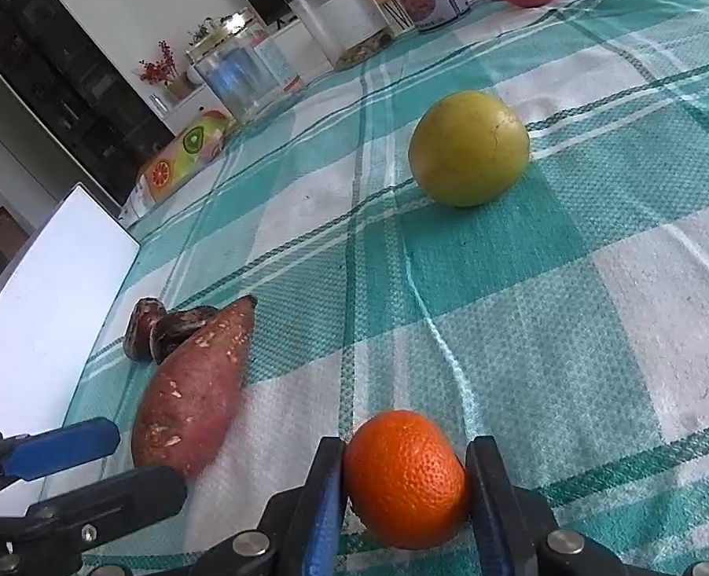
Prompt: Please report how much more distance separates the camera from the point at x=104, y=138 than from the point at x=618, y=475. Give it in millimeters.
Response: about 2907mm

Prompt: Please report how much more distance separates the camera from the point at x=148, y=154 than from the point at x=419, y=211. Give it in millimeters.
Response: about 2877mm

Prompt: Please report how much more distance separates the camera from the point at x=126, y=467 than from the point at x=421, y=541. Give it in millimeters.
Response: about 133mm

